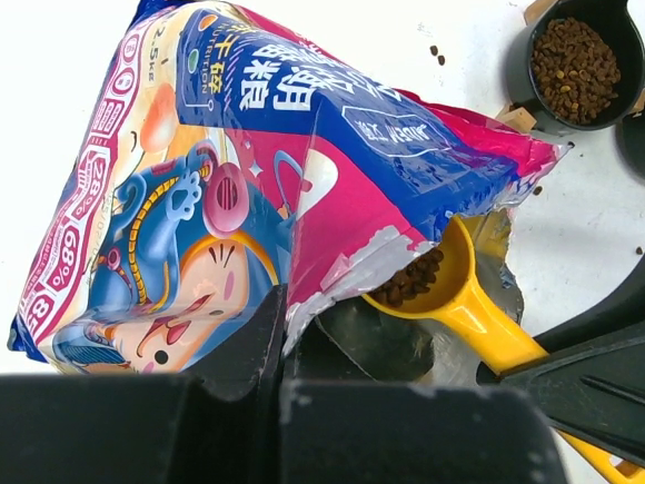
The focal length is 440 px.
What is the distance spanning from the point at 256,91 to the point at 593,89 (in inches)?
15.93

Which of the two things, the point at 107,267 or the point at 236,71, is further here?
the point at 107,267

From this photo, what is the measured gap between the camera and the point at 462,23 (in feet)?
1.483

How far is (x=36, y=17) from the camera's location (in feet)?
1.239

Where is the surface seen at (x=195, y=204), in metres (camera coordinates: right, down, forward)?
(-0.050, -0.015, 0.170)

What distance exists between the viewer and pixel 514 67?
1.414 ft

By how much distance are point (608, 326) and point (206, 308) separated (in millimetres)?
182

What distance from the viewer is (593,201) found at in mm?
482

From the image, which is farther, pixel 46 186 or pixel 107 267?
pixel 46 186

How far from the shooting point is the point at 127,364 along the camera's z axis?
16.6cm

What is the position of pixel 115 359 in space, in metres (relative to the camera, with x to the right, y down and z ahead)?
(-0.083, 0.047, 0.170)

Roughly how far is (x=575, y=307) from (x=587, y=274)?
0.039 metres

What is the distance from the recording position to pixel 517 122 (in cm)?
42.0

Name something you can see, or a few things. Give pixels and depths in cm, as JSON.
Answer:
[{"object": "bowl", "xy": [523, 71], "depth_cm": 41.3}, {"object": "scoop", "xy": [459, 294], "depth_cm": 19.3}, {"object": "bag", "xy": [231, 177], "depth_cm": 16.1}]

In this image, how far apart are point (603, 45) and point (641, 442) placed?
1.361 ft

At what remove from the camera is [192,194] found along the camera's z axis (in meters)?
0.171

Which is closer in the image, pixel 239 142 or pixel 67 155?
pixel 239 142

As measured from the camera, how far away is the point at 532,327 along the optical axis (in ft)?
1.545
